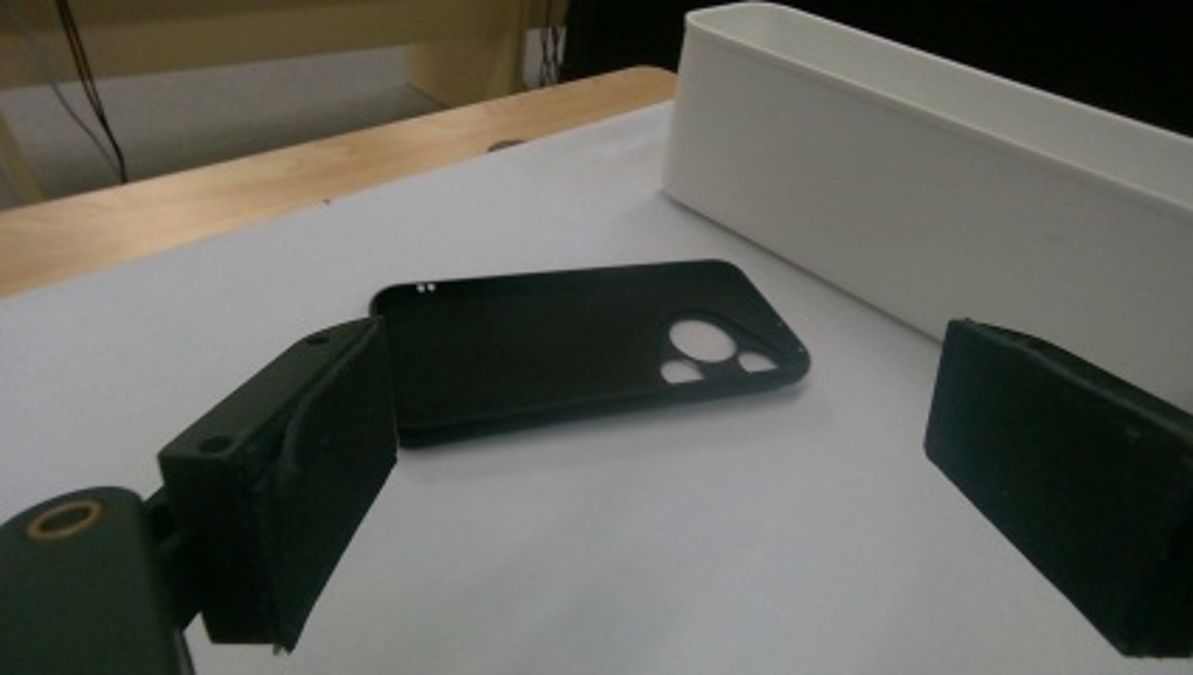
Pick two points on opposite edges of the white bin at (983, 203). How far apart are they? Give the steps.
Physical size ~ 12.9 cm
Edges: (905, 319), (985, 73)
Apparent size = sqrt((985 - 905)**2 + (319 - 73)**2) = 259 px
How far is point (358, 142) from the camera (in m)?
0.391
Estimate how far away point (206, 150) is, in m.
1.560
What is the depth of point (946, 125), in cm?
23.7
